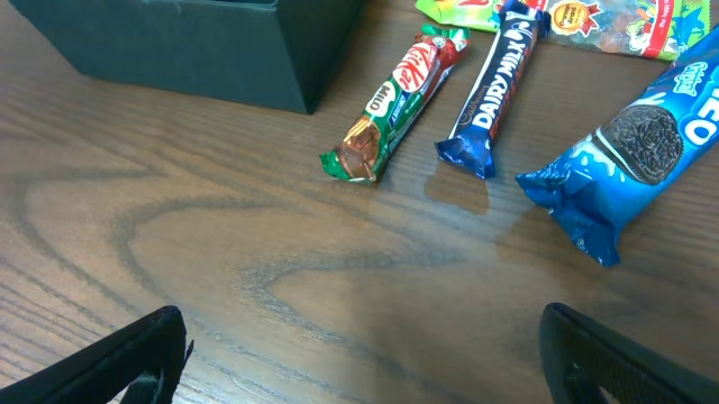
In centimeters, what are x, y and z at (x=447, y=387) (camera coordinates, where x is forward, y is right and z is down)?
(16.3, 4.1, 8.4)

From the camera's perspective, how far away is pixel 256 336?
0.598 feet

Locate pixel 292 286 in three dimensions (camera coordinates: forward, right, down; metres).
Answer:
(0.193, -0.034, 0.046)

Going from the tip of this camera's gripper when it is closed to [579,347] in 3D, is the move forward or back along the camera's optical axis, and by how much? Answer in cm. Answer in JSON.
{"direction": "back", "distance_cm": 1.8}

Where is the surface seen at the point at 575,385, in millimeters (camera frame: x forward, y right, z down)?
(79, 48, 41)

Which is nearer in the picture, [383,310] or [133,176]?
[383,310]

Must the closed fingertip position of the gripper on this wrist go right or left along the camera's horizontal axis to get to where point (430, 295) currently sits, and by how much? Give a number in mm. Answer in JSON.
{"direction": "right", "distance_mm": 38}

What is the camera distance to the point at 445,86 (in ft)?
0.822

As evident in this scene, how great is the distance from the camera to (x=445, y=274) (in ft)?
0.616

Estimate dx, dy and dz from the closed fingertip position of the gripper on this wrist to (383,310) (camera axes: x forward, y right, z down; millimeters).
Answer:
(87, 14, 20)

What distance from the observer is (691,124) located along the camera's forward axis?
177mm

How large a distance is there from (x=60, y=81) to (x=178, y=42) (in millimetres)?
151

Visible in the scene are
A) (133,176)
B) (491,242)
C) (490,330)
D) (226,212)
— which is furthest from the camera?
(133,176)

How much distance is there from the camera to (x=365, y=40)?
28.2 cm

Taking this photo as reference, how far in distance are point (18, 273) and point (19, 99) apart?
16.3 centimetres

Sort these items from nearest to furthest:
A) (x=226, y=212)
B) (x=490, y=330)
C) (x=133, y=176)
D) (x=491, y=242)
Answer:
1. (x=490, y=330)
2. (x=491, y=242)
3. (x=226, y=212)
4. (x=133, y=176)

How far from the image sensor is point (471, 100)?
0.695 ft

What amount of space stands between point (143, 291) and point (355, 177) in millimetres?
133

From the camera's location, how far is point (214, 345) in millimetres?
182

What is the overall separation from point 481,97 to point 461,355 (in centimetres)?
13.9

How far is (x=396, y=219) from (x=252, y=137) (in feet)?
0.374

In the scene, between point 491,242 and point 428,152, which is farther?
point 428,152

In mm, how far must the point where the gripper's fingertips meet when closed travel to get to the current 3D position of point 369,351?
87

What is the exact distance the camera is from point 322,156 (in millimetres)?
207

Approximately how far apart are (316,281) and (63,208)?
177mm

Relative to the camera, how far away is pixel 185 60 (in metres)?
0.238

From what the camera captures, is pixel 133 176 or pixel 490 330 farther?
pixel 133 176
